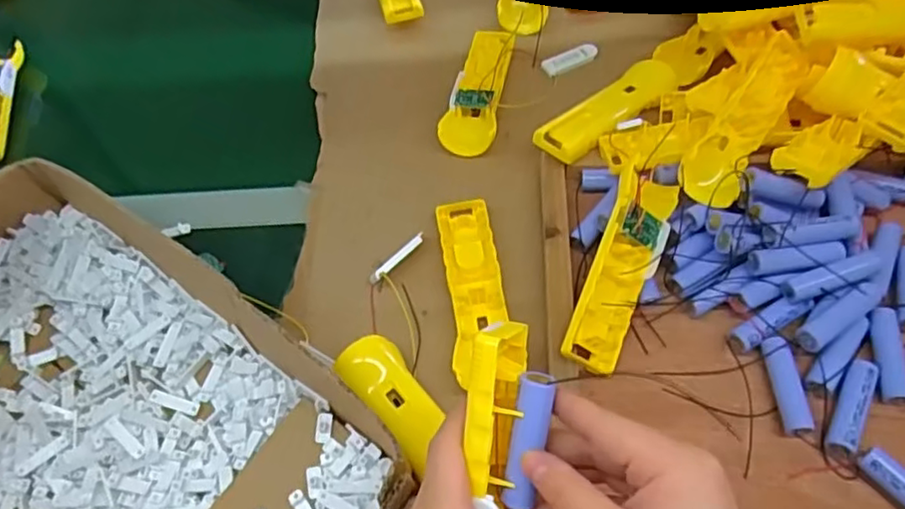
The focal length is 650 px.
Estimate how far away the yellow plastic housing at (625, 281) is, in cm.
47.1
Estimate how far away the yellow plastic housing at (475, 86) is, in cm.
61.9
